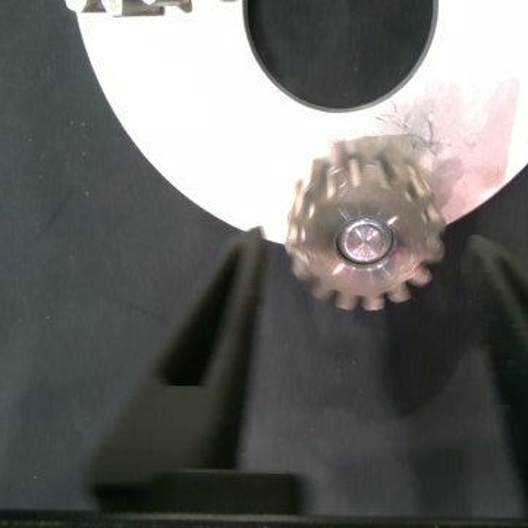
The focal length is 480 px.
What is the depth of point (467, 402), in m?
0.19
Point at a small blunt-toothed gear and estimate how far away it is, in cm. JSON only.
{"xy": [363, 241], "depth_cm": 11.9}
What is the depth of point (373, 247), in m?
0.12
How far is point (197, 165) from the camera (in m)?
0.14
